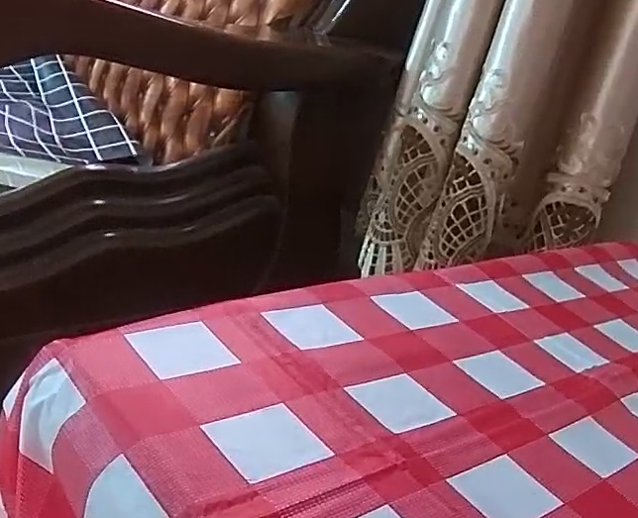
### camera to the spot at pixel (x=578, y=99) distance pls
About 61.5 cm

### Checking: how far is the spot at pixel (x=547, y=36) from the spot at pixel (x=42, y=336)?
About 48.3 cm

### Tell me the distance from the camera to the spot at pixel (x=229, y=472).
About 21.3 cm

